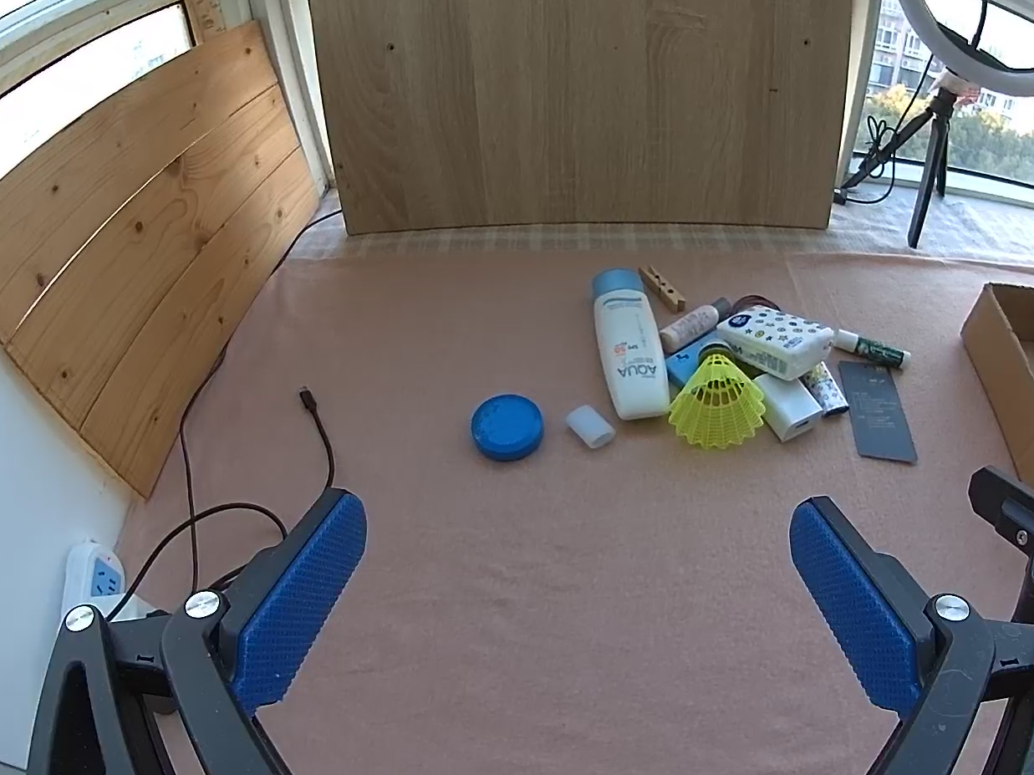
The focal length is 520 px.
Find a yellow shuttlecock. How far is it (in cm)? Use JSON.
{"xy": [717, 408], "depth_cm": 32.7}
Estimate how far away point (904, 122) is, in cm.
51.3
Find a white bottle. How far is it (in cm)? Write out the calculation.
Location: (624, 321)
Endpoints: (598, 351), (658, 337)
Span in the image = sqrt((658 - 598)**2 + (351 - 337)**2) = 62 px
Real span ~ 4.6 cm
Distance from the camera = focal length * real span / span in the image = 520 * 4.6 / 62 = 38.6 cm
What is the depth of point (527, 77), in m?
0.451
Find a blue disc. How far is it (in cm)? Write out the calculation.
Location: (508, 423)
Endpoints: (471, 427), (542, 427)
Span in the image = 542 - 471 = 71 px
Real span ~ 4.9 cm
Distance from the camera = focal length * real span / span in the image = 520 * 4.9 / 71 = 35.9 cm
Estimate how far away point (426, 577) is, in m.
0.281
